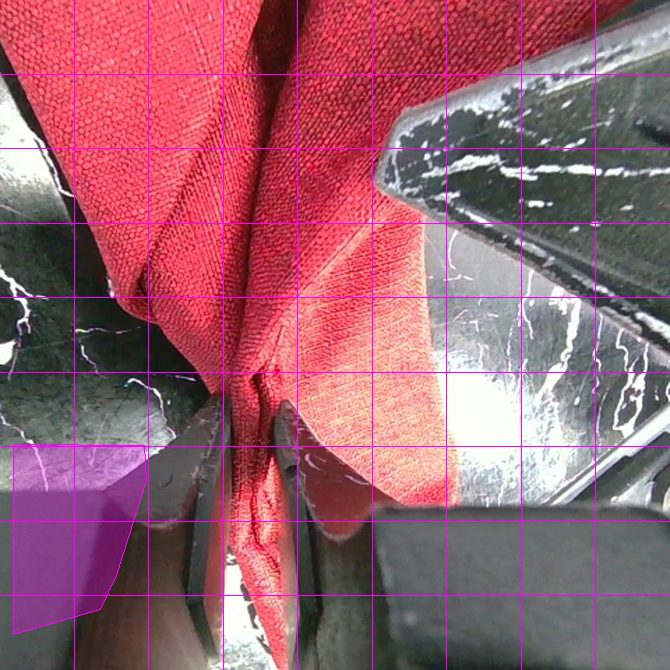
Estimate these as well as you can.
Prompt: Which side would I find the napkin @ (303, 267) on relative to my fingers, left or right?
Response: Should be right.

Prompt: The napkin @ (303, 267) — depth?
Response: 11.5 centimetres or so.

